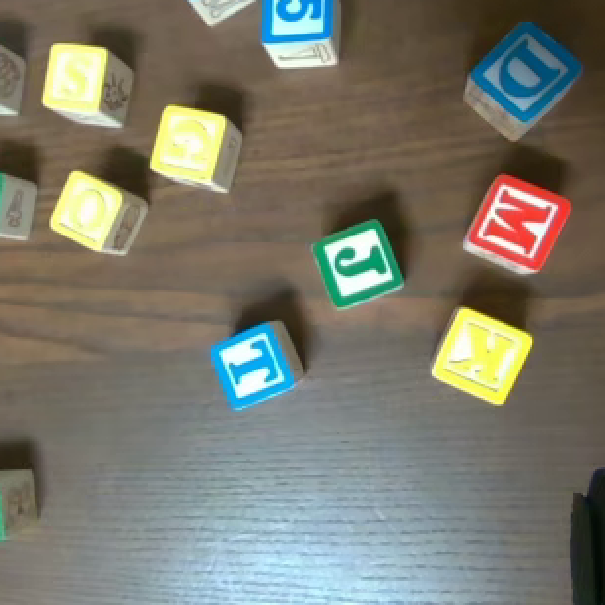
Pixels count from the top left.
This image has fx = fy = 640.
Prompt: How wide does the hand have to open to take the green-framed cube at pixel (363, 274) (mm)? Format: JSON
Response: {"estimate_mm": 30}

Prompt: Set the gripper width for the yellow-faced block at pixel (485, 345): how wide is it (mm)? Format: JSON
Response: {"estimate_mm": 30}

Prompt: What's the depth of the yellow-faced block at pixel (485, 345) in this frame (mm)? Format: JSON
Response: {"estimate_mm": 250}

